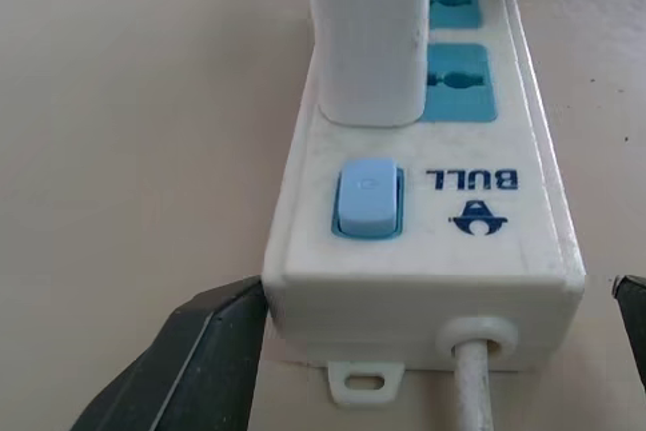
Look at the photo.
Which horizontal direction in the frame leads the blue switch to the power strip?
Right
I need to know whether the blue switch is too wide for fingers that open to 0.027 meters. Is it? Reply YES or NO.
NO
To get to the blue switch, does the power strip need to travel up or down in the frame?
Up
